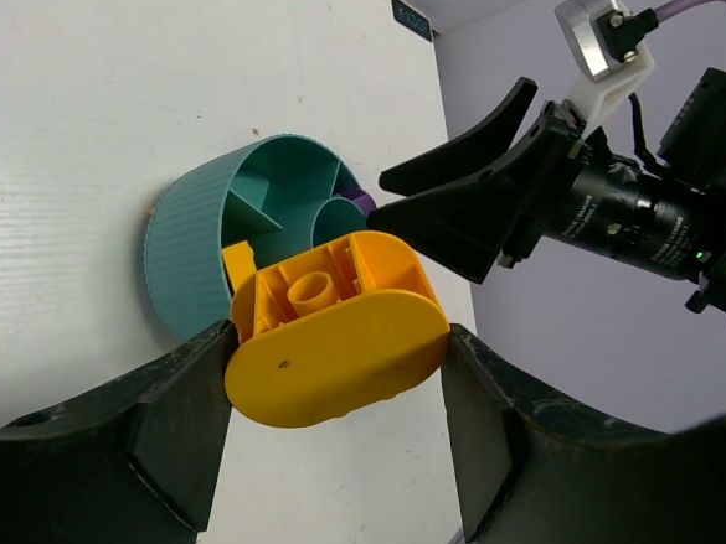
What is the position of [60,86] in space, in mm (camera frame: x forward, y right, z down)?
(281, -177, -109)

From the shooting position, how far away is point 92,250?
28.6 cm

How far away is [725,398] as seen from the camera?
61.2cm

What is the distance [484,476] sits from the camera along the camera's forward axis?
96 mm

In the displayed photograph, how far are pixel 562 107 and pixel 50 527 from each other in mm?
300

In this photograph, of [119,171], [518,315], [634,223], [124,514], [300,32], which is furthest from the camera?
[518,315]

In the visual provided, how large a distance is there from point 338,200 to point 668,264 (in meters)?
0.204

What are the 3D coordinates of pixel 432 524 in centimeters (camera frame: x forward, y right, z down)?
(56.6, 8.2, 29.7)

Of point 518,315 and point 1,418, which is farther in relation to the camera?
point 518,315

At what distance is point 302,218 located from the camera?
279 millimetres

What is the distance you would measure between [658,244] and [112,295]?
1.079 ft

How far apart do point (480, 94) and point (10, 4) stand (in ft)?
2.063

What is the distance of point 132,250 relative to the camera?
30.6 centimetres

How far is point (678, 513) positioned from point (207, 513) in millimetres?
106

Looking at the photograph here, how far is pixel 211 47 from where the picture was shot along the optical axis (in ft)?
1.236

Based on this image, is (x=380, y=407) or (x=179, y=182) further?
(x=380, y=407)

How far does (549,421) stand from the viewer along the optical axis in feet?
0.242

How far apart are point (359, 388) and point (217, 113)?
1.000ft

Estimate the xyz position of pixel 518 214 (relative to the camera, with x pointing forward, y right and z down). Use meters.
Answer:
(0.271, 0.086, -0.032)

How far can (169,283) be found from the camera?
0.903 ft

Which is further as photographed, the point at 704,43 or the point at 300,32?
the point at 704,43

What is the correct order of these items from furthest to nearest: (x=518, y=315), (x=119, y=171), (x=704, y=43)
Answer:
(x=518, y=315), (x=704, y=43), (x=119, y=171)

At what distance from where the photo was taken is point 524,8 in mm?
705
